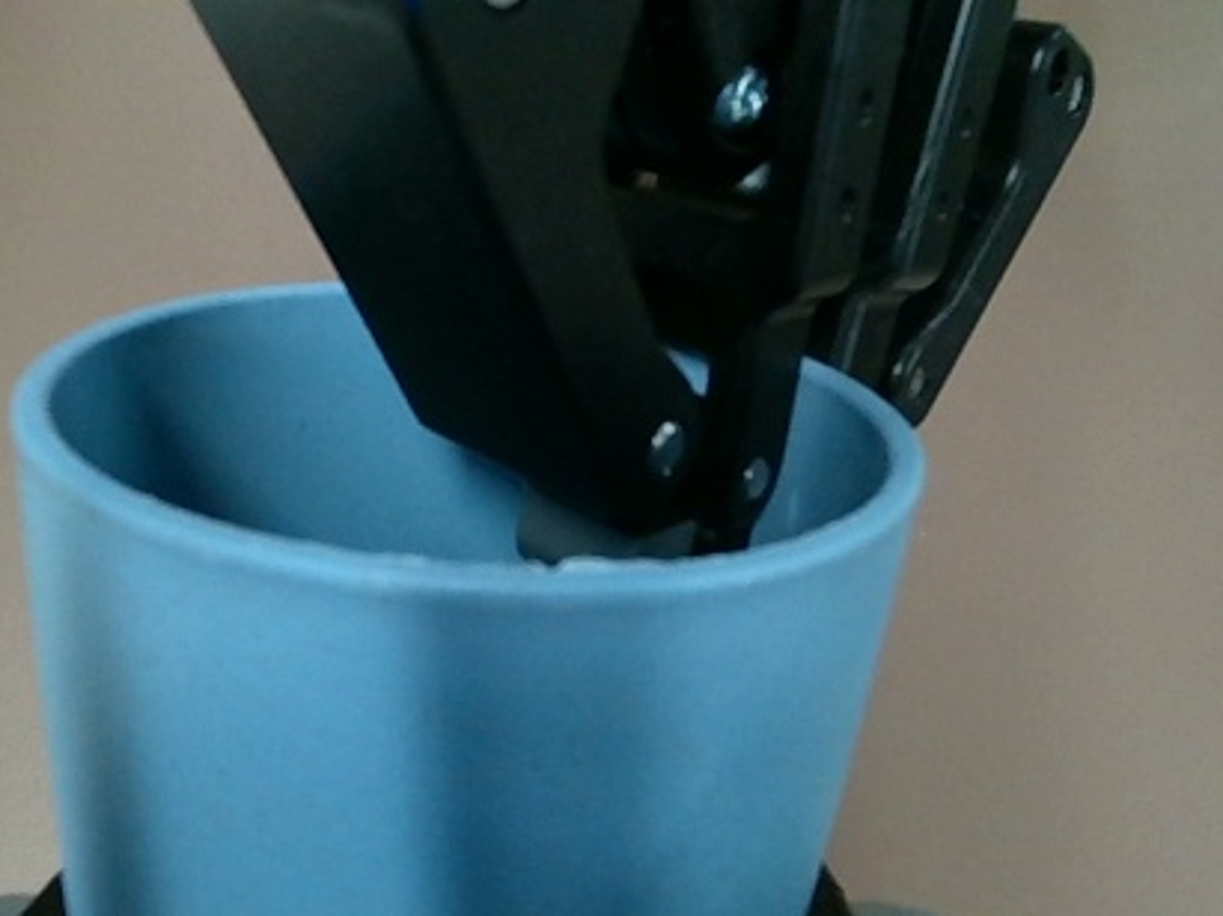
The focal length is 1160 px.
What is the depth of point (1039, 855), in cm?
50.7
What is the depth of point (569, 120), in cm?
9.4
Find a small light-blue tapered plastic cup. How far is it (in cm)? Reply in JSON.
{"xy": [424, 804], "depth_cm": 8.3}
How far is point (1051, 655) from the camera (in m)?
0.536
